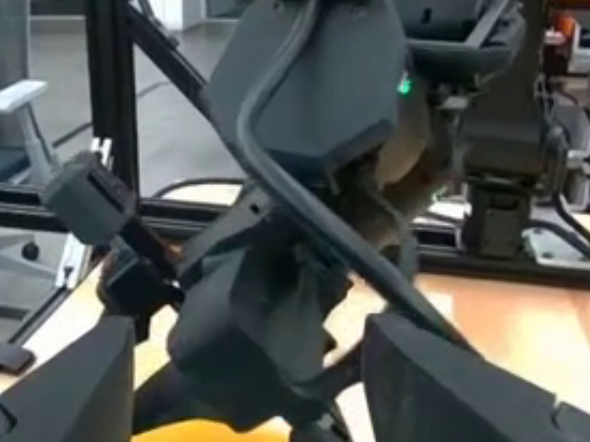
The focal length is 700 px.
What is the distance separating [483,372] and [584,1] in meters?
2.212

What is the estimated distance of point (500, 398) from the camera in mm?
79

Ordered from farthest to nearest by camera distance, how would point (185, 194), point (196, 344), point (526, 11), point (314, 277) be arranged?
point (185, 194) > point (526, 11) > point (314, 277) > point (196, 344)

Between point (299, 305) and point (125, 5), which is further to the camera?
point (125, 5)

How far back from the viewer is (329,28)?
0.745 feet

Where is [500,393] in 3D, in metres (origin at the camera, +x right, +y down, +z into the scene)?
(0.022, 0.019, 0.081)

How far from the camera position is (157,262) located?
0.963ft

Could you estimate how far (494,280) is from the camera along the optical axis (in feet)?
2.168

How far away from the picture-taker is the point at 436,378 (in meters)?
0.085

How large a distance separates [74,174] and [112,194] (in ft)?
0.059

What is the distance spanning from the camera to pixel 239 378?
24.4 centimetres

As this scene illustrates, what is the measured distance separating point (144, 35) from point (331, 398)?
46.5 centimetres

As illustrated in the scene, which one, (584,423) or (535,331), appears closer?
(584,423)

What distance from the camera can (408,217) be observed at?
0.293 metres

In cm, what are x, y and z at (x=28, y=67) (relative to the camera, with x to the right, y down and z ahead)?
(-83.4, -48.2, 207.0)

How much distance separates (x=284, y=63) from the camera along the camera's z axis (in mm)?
222

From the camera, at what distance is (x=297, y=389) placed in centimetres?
24.4

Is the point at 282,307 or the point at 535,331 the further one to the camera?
the point at 535,331

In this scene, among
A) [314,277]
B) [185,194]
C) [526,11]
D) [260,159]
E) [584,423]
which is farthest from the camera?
[185,194]

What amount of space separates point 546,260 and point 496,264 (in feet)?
0.135

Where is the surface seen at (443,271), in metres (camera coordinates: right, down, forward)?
(0.131, 0.046, 0.665)

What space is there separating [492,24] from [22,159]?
195.5 cm

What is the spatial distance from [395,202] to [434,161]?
0.93 inches
